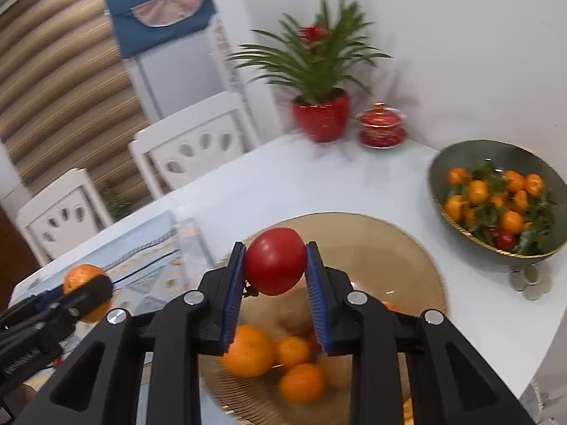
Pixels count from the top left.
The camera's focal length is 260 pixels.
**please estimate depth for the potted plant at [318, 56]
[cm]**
51.4 cm, roughly.

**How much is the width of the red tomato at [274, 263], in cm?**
Looks like 3.1 cm.

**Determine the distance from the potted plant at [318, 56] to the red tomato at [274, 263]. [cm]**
Roughly 52.8 cm in a straight line.

